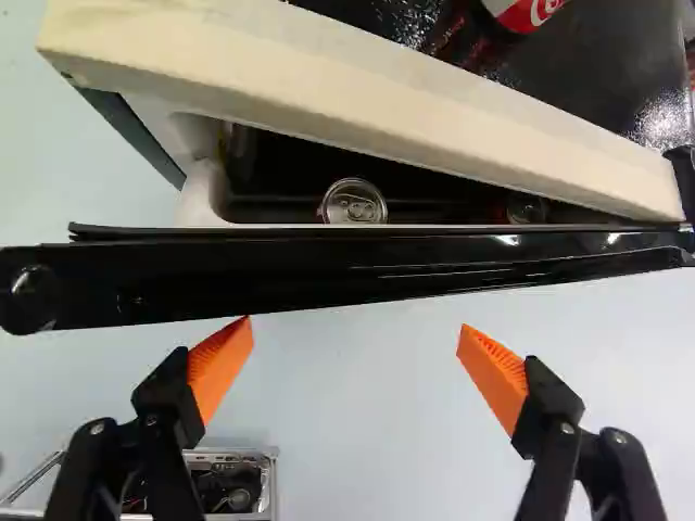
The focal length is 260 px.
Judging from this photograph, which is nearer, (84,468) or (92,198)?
(84,468)

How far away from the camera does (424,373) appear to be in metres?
1.048

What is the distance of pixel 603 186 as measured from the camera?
0.194 m

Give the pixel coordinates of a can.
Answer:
[353,202]

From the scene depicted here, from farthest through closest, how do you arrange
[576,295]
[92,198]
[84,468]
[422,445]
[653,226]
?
1. [576,295]
2. [422,445]
3. [92,198]
4. [653,226]
5. [84,468]

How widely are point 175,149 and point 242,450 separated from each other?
906mm

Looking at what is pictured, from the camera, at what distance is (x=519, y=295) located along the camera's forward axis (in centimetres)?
119.3

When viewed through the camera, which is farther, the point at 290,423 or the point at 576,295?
the point at 576,295

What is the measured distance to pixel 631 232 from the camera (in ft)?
0.730

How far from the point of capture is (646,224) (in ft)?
0.754

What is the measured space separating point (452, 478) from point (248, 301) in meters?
1.314

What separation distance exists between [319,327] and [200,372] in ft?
2.687

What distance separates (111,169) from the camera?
0.725 m

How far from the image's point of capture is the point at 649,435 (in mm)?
1434

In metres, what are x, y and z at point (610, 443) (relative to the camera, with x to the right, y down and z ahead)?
(0.097, 0.065, 0.096)

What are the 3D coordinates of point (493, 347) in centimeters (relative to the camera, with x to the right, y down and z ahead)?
(7.8, 4.3, 15.0)

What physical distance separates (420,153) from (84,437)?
21.3cm

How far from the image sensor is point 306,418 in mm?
901
